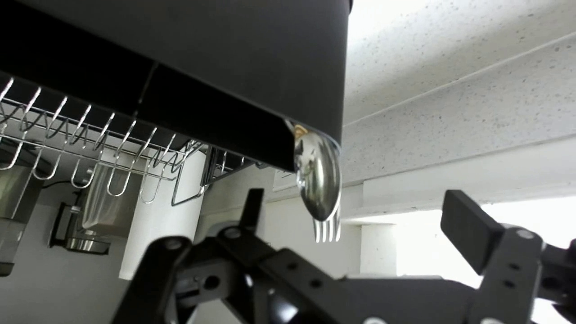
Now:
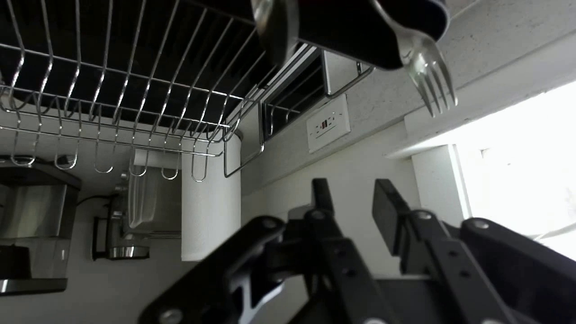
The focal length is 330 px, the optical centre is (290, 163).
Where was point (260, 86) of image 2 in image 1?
hidden
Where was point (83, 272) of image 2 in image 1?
[36, 257]
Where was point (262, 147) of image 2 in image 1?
[204, 187]
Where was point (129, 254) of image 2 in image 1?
[87, 248]
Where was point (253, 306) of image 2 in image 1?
on the gripper
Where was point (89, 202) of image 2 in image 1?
[58, 186]
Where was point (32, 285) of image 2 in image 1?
out of view
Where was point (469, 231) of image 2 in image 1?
on the gripper
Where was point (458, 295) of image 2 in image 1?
on the gripper
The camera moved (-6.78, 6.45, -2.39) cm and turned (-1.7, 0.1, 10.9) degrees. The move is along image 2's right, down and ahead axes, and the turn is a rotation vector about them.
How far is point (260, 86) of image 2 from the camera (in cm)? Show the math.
In image 1: hidden, so can't triangulate
Depth by eye ≈ 44.4 cm
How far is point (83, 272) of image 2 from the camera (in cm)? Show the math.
In image 1: (36, 257)
Lens distortion: small
Corrected for the turn = (36, 257) rotated by (1.7, -0.1, -10.9) degrees = (59, 292)
Shift in x = 59 − 83 = -24 px
Pixels from centre = 59 − 290 = -231 px
Depth = (focal length × move right − pixels from centre × move ahead) / shift = (330 × (-6.78) − (-231) × (-2.39)) / (-24) = (-2237.4 − 552.09) / (-24) = -2789.49 / (-24) = 116.2 cm
